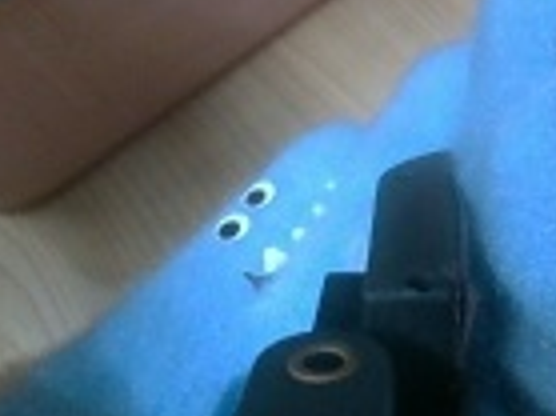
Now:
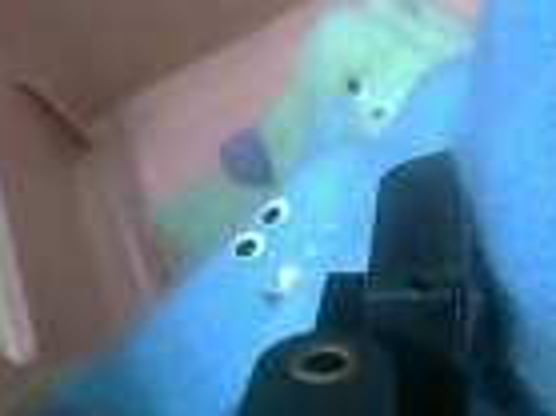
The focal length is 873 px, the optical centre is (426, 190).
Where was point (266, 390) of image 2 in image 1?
on the gripper
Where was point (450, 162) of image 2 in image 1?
on the gripper
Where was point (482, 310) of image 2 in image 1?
on the gripper
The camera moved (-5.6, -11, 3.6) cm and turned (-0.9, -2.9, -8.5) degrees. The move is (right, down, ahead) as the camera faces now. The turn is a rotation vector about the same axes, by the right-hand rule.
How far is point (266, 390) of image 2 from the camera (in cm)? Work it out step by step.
In image 1: it moves with the camera, so can't triangulate
Depth by eye ≈ 6.5 cm
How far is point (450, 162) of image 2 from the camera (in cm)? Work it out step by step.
In image 1: it moves with the camera, so can't triangulate
Depth by eye ≈ 9.6 cm
